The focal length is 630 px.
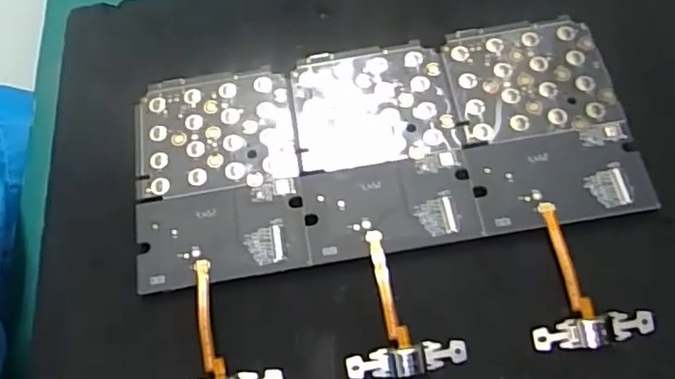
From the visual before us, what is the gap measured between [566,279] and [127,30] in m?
0.189

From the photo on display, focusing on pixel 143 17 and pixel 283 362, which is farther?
pixel 143 17

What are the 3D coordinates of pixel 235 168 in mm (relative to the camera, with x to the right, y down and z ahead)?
(-35, -7, 218)

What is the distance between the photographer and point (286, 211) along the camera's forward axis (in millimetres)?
210

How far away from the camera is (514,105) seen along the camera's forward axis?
220 millimetres

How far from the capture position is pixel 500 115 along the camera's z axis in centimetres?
21.9

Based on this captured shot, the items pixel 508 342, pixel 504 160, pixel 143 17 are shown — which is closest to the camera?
pixel 508 342

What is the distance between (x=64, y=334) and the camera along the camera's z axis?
0.657ft

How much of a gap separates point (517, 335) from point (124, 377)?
120 mm

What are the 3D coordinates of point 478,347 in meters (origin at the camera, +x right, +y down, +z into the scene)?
(0.042, 0.047, 0.190)

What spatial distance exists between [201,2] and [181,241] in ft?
0.348

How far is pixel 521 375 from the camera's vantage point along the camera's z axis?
187mm

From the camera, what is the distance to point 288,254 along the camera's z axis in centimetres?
20.4

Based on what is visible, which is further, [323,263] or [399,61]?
[399,61]

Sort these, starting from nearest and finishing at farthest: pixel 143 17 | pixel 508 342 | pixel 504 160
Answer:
pixel 508 342 → pixel 504 160 → pixel 143 17

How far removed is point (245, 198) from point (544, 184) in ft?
0.324

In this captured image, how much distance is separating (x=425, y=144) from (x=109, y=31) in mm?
137

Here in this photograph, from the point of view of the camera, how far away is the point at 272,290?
0.657 feet

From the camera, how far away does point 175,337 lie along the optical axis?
0.648ft

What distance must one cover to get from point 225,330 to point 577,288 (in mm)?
108

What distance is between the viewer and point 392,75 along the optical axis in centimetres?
22.9

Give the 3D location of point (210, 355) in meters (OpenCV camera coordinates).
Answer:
(-0.039, 0.051, 0.193)
